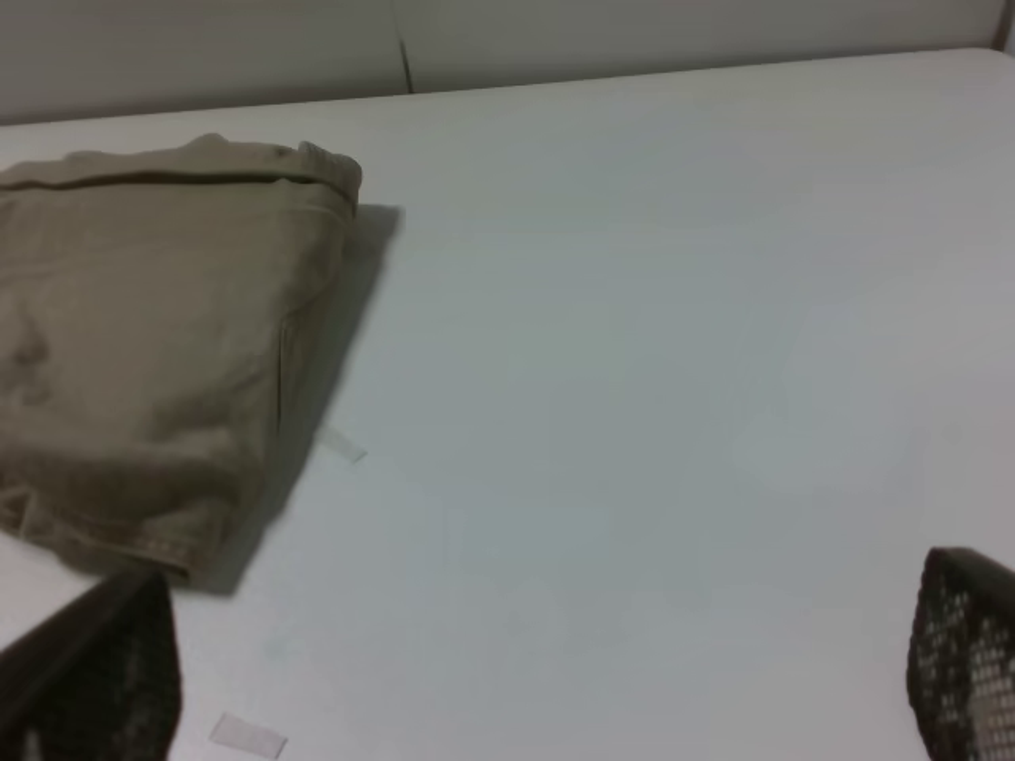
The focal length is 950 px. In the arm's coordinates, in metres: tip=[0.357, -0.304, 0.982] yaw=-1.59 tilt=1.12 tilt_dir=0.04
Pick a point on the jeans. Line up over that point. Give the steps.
Jeans: pixel (141, 349)
Where the gripper would land: below the image
Error right in the image ~ -0.203 m
Error up in the image ~ 0.265 m
Image right, in the arm's axes = (cos(yaw), sin(yaw)) = (cos(-1.59), sin(-1.59)) = (-0.019, -1.000)
Image up, in the arm's axes = (-sin(yaw), cos(yaw)) = (1.000, -0.019)
Move = error right * image right + error up * image up = -0.203 * (-0.019, -1.000) + 0.265 * (1.000, -0.019) = (0.269, 0.198) m
Target = tip + move = (0.357, -0.304) + (0.269, 0.198) = (0.626, -0.106) m
Length of the move = sqrt(0.269**2 + 0.198**2) = 0.334 m
Already lined up (within 0.02 m)? 0.334 >= 0.02, so no
